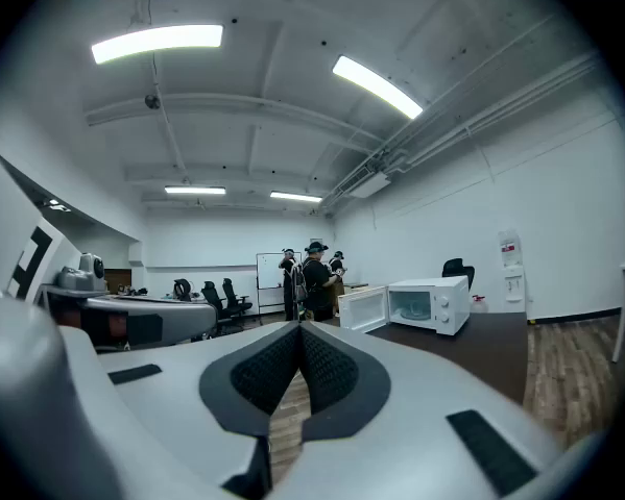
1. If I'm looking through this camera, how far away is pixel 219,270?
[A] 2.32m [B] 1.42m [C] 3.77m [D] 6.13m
C
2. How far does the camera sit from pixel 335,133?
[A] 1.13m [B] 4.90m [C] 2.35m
C
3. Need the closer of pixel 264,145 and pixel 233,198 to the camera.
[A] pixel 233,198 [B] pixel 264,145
B
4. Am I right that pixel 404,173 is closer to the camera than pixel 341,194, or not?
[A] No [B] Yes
B
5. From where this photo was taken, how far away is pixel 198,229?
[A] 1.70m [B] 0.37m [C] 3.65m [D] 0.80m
C
